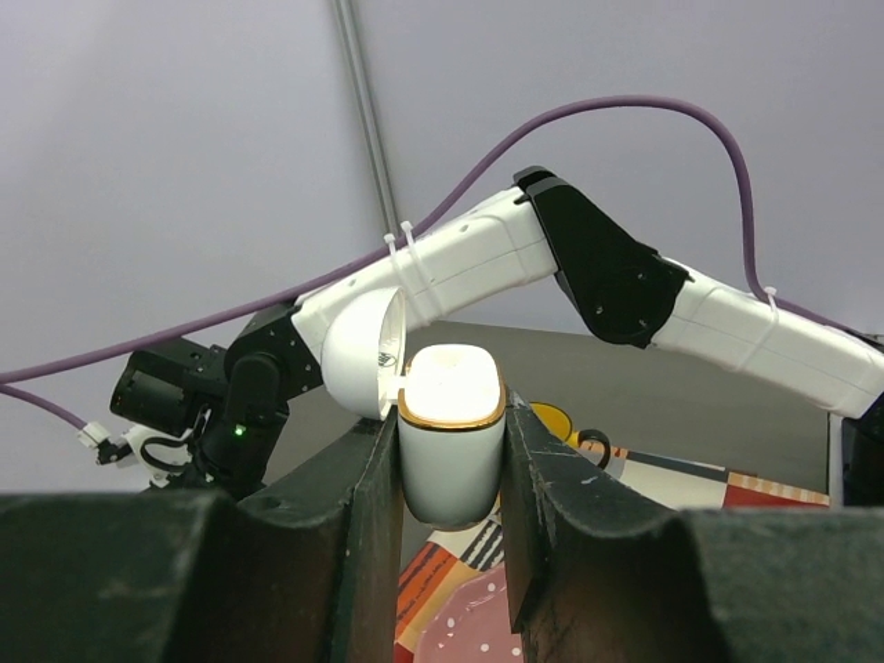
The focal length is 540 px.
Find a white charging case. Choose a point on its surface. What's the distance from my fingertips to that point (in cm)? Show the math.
Where the fingertips would meet: at (452, 402), depth ≈ 14.9 cm
White charging case: at (449, 397), depth ≈ 11.4 cm
Forward = object depth - fingertip depth = 11.4 - 14.9 = -3.5 cm
Right of the fingertips ≈ -0.1 cm
Down from the fingertips ≈ -0.5 cm
Total distance = √(forward² + right² + down²) = √((-3.5)² + (-0.1)² + (-0.5)²) = 3.5 cm
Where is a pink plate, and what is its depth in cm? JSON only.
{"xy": [467, 631], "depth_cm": 42.4}
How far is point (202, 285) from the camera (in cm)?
75.3
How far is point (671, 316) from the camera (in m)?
0.369
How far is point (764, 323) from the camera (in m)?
0.378
